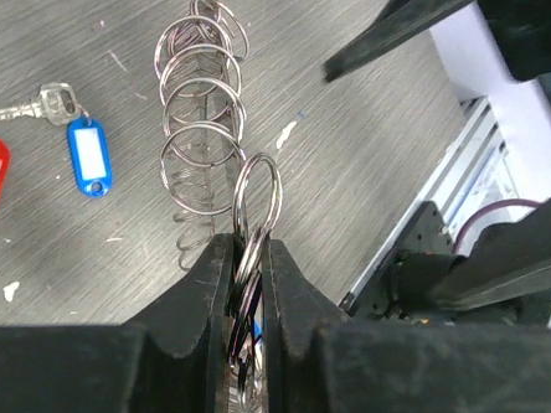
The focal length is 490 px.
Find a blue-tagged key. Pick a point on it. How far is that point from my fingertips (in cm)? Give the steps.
Where the fingertips would meet: pixel (243, 246), depth ≈ 14.9 cm
Blue-tagged key: pixel (86, 133), depth ≈ 29.1 cm
Ahead = object depth − fingertip depth = 29.1 − 14.9 = 14.2 cm
Right of the fingertips ≈ -9.6 cm
Down from the fingertips ≈ -5.1 cm
Total distance = √(ahead² + right² + down²) = √(14.2² + (-9.6)² + (-5.1)²) = 17.9 cm
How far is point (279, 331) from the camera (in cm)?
7.6
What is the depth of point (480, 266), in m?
0.161
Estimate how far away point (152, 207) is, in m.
0.320
